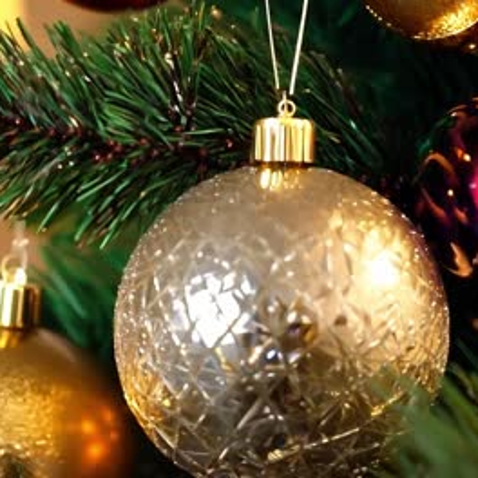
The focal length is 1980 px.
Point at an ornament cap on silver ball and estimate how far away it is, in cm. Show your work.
Location: (285, 138)
Endpoints: (254, 147), (314, 129)
Span in the image = sqrt((314 - 254)^2 + (147 - 129)^2) = 63 px
True span: about 1.4 cm
Depth = focal length * true span / span in the image = 1980 * 1.4 / 63 = 44.0 cm
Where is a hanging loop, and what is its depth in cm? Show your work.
Location: (17, 258)
Endpoints: (13, 283), (22, 221)
Span in the image = sqrt((22 - 13)^2 + (283 - 221)^2) = 63 px
True span: about 1.8 cm
Depth = focal length * true span / span in the image = 1980 * 1.8 / 63 = 56.6 cm
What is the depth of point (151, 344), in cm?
44.1
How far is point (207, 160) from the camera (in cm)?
48.8
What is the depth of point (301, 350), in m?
0.429
